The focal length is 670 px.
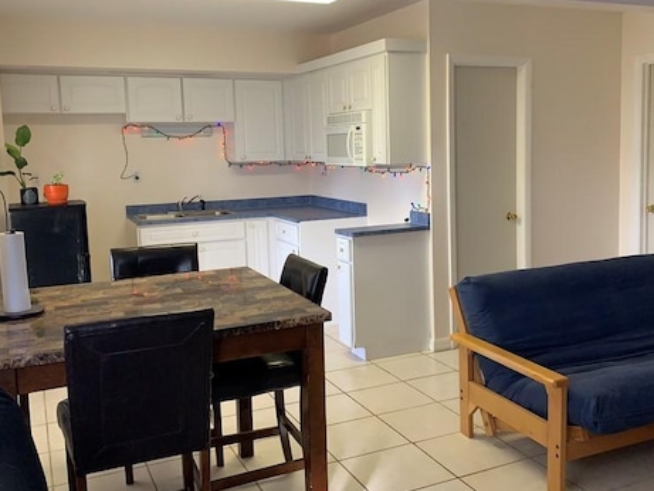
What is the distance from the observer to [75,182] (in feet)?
19.6

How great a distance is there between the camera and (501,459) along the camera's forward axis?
128 inches

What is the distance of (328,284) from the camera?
5.52 metres

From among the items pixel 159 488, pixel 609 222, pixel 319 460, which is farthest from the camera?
pixel 609 222

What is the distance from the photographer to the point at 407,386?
4258mm

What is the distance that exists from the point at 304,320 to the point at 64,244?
135 inches

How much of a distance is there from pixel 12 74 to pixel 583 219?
15.7 feet

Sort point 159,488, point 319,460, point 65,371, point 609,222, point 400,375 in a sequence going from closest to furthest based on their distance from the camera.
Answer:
point 65,371, point 319,460, point 159,488, point 400,375, point 609,222

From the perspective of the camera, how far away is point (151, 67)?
566 cm

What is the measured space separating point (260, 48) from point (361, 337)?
2.82m

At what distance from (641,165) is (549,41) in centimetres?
126

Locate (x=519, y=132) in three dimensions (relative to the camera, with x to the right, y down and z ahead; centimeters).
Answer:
(149, -87, 502)

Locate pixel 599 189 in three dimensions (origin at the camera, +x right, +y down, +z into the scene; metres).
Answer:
(2.25, -0.46, 5.37)

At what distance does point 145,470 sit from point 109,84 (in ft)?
11.7

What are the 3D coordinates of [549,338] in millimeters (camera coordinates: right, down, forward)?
(1151, 479, 3395)

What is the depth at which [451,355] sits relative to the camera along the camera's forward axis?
483 centimetres

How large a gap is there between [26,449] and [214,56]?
4.56 metres

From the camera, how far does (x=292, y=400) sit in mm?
4148

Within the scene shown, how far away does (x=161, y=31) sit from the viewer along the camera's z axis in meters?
5.63

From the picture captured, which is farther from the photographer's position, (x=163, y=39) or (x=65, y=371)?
(x=163, y=39)

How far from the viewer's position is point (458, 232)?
16.2 feet

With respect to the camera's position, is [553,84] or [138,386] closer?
[138,386]

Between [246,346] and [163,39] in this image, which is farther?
[163,39]
